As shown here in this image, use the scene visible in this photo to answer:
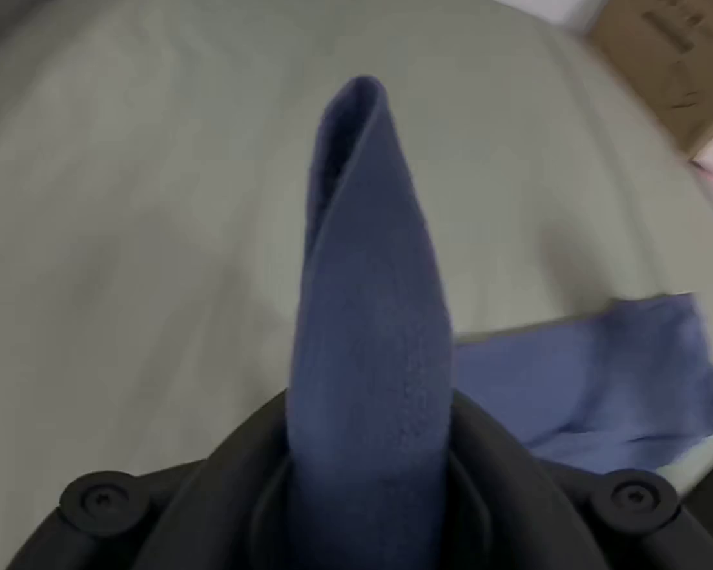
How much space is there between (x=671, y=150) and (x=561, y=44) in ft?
1.435

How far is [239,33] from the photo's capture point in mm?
414

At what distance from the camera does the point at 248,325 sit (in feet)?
0.825

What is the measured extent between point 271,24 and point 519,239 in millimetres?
464

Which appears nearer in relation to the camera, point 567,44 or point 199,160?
point 199,160

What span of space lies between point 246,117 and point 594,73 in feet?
3.090

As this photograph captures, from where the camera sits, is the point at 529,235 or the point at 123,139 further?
the point at 529,235

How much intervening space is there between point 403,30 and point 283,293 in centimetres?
53.2

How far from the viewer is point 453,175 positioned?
376 millimetres

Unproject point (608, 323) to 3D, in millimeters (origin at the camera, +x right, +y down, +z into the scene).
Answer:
(265, 54, 334)

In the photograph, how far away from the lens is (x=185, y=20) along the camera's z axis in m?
0.406

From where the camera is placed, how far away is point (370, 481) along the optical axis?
0.239 feet

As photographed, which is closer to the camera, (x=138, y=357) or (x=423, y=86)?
(x=138, y=357)

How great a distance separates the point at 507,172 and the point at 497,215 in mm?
80

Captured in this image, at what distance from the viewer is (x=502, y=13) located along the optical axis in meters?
0.764

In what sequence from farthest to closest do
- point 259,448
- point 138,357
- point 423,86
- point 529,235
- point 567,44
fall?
point 567,44, point 423,86, point 529,235, point 138,357, point 259,448

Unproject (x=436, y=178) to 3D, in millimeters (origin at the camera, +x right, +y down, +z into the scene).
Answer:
(84, -110, 366)

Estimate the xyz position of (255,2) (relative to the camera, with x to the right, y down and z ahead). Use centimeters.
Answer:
(-17.8, -46.3, 47.1)

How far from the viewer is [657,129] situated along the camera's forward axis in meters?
0.702

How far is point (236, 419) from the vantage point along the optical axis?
222mm

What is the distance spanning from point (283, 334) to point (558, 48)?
1.023 meters

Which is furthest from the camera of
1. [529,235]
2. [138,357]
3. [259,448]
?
[529,235]

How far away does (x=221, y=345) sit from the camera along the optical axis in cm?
24.1
